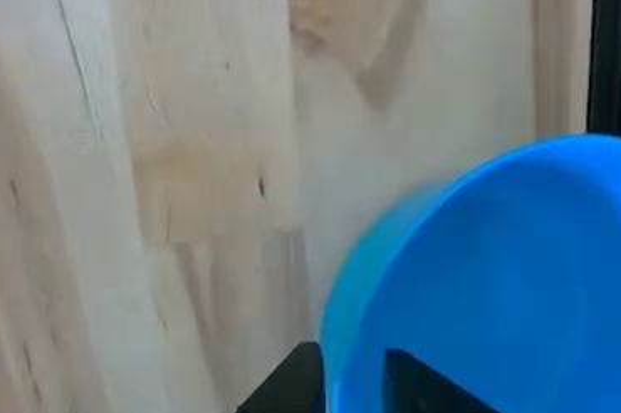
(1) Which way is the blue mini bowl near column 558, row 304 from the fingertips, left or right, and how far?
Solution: Right 2.7 inches.
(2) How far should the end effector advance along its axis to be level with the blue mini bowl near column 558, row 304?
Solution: 2.5 inches.
